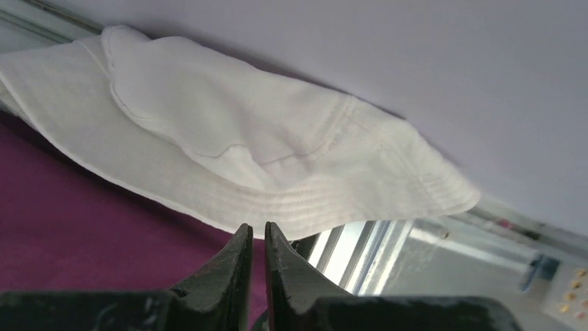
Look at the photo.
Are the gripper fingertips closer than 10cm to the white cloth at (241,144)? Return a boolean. True
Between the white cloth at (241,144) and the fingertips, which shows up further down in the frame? The fingertips
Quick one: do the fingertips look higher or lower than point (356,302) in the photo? Higher
